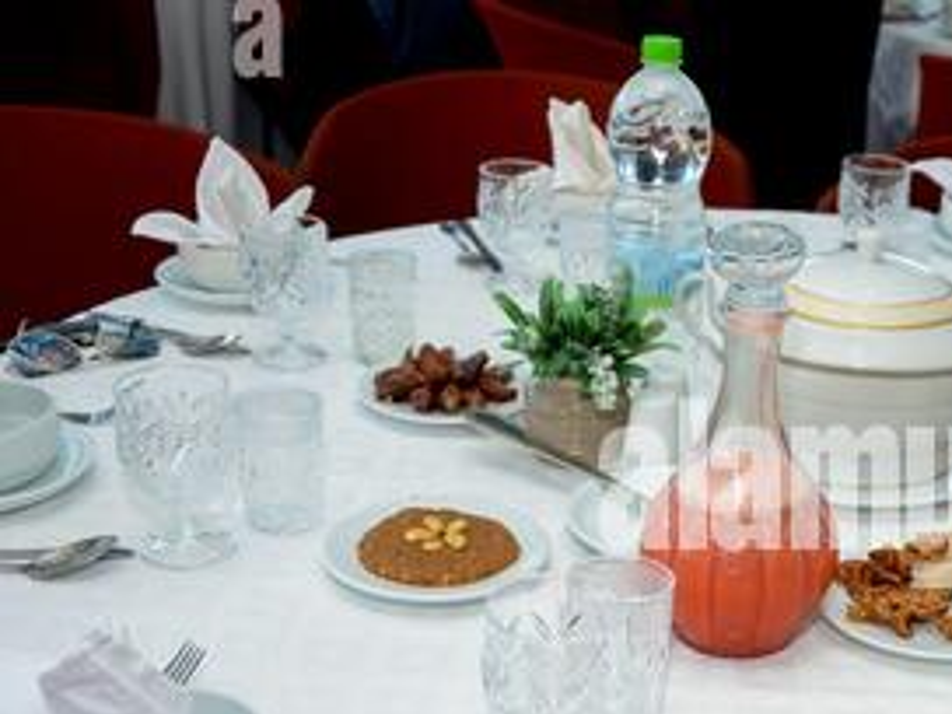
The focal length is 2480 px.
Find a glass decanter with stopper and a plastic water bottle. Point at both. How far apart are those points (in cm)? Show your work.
Glass decanter with stopper: pixel (747, 477), depth: about 156.3 cm
Plastic water bottle: pixel (659, 173), depth: about 225.2 cm
Difference in the image plane: about 30.6 cm
Depth difference = 225.2 - 156.3 = 68.9 cm
Straight-line distance = sqrt(difference in the image plane^2 + depth difference^2) = sqrt(30.6^2 + 68.9^2) = 75.4 cm
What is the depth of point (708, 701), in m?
1.539
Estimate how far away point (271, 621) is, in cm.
157.9
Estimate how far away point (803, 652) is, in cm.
159.9
